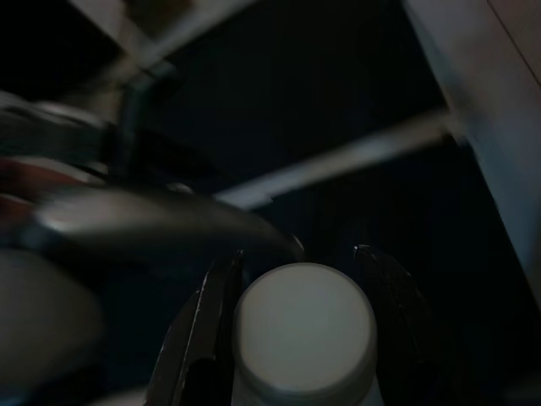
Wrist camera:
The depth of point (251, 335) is 7.5 cm.
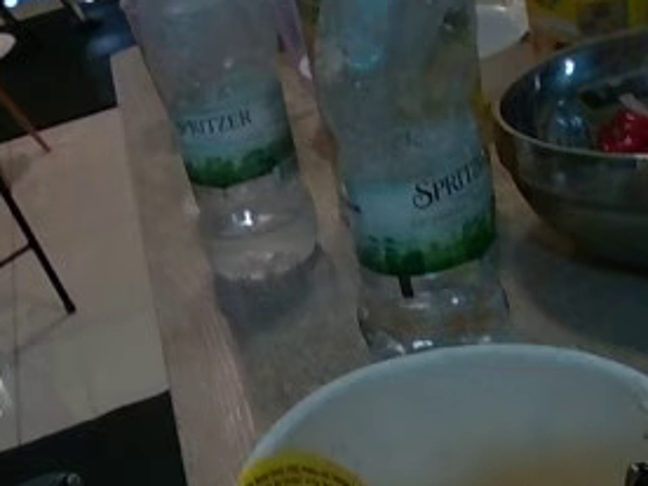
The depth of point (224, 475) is 37.4 cm.
